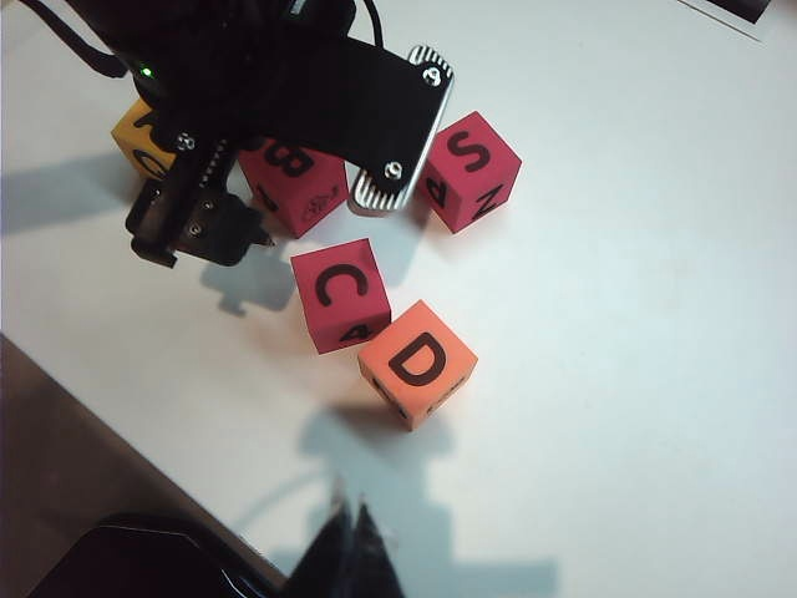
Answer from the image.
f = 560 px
Query: With respect to the picture, does the yellow-orange block at [151, 161] head down or up to reach the pink-red block at [339, 279]?
Result: down
Query: Is the width of the pink-red block at [339, 279] greater than 30 millimeters?
Result: yes
Query: The pink-red block at [339, 279] stays where it is. Does the yellow-orange block at [151, 161] need to be moved left or right to reach it?
Result: right
Query: Is the orange block at [416, 361] on the right-hand or left-hand side of the yellow-orange block at [151, 161] in this picture?
Result: right
Query: Down or up in the picture: which way must the orange block at [416, 361] go to end up at the yellow-orange block at [151, 161]?
Result: up
